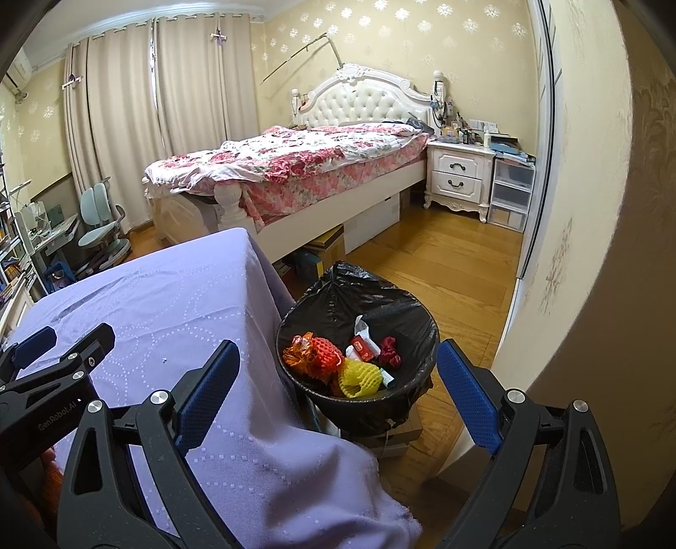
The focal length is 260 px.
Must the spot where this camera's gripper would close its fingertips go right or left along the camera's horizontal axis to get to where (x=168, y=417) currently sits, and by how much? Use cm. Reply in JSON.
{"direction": "left", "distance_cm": 5.3}

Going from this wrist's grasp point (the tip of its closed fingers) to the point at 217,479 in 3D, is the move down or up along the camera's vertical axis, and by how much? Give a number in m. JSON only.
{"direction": "down", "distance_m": 0.113}

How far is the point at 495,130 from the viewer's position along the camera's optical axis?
63.58 inches

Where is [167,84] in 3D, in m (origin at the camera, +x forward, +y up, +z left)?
(1.814, 2.078, 1.907)

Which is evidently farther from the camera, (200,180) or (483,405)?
(200,180)

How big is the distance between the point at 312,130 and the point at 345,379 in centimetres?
220.5

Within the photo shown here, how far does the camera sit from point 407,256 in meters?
1.441

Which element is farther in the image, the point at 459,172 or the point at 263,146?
the point at 459,172

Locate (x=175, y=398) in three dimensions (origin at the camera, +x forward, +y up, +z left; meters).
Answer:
(0.066, -0.041, 0.054)

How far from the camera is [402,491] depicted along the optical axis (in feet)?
1.642

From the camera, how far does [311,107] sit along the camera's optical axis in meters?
2.578

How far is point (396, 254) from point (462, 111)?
147.4cm

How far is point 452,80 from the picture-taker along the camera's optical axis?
1.607 meters

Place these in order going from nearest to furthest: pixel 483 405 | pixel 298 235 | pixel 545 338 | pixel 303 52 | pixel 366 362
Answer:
pixel 483 405 < pixel 545 338 < pixel 366 362 < pixel 298 235 < pixel 303 52

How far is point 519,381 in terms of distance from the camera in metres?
0.255

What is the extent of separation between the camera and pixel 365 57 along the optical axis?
192.8 cm

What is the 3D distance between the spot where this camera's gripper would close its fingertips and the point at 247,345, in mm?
152

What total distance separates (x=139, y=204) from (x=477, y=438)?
10.531 feet

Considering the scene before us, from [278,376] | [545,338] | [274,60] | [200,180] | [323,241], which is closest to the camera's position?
[545,338]

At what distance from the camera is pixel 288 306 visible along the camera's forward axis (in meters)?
0.589

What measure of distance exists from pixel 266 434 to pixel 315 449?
55 millimetres

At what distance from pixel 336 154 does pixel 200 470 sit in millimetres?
1165

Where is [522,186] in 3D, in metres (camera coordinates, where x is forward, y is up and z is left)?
(1.444, 0.611, -1.306)

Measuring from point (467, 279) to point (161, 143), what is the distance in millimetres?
3132

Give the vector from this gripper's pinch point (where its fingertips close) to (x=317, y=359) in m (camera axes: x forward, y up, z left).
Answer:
(0.261, -0.099, 0.036)

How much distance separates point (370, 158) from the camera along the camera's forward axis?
1.244 metres

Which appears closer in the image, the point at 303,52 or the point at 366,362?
the point at 366,362
